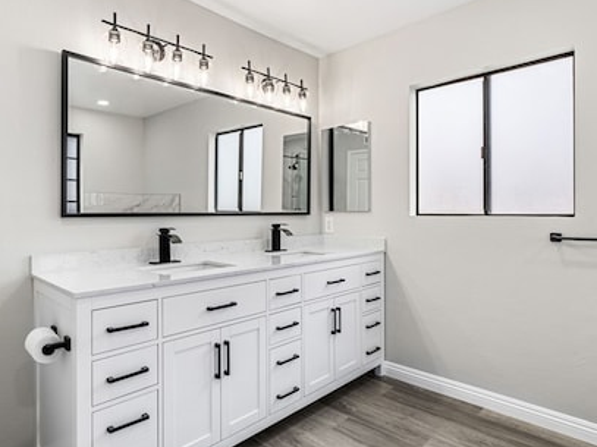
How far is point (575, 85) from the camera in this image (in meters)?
2.28

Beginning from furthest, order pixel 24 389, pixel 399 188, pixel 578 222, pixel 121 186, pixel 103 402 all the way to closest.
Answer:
pixel 399 188
pixel 578 222
pixel 121 186
pixel 24 389
pixel 103 402

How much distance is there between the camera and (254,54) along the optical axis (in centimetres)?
265

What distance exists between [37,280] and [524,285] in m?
2.51

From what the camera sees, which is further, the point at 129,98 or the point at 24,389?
the point at 129,98

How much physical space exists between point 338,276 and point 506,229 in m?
0.98

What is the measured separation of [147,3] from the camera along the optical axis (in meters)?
1.99

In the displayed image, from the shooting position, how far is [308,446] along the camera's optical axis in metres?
2.02

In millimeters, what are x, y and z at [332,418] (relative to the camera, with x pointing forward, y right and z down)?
(2311, 167, 1091)

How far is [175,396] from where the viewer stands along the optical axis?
156 centimetres

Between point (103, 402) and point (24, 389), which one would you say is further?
point (24, 389)

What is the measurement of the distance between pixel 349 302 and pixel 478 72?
63.8 inches

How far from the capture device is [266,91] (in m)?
2.71

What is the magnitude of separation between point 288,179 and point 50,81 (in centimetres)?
169

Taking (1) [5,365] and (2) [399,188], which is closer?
(1) [5,365]

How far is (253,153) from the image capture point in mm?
2614

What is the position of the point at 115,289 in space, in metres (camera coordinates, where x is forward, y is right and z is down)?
(1.32, -0.66, 0.24)

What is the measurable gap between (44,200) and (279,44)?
77.9 inches

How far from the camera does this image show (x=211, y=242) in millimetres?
2378

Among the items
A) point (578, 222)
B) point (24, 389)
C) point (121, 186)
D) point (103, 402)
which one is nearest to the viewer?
point (103, 402)

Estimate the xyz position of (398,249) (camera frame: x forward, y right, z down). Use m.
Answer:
(2.91, 0.66, 0.18)

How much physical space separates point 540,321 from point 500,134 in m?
1.10

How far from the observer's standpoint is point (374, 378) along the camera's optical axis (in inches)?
114
